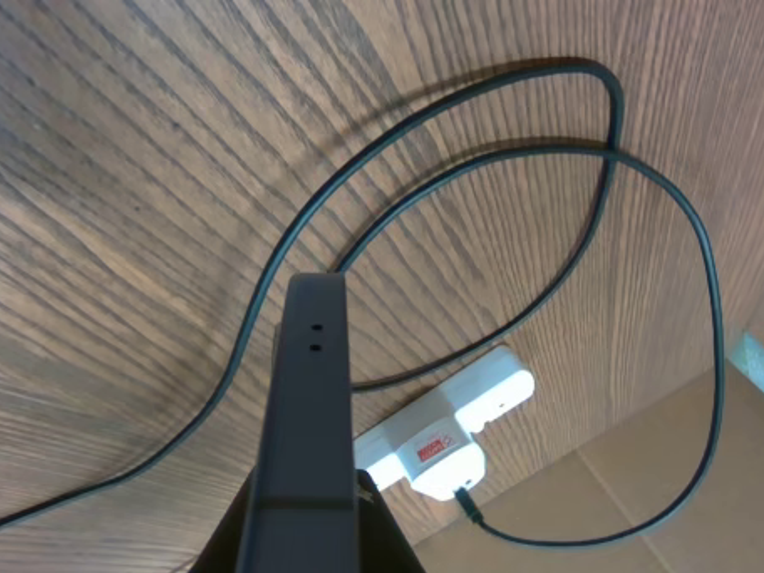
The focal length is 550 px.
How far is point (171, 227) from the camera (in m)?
0.20
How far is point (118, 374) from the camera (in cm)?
24.0
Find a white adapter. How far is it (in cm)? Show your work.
Location: (419, 446)
Opposite edges: (427, 394), (481, 477)
Span in pixels = √((481 - 427)² + (477 - 394)²) = 99 px
Real span ≈ 6.5 cm
Depth = focal length · real span / span in pixels = 550 · 6.5 / 99 = 36.1 cm
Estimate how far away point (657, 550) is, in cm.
60.8
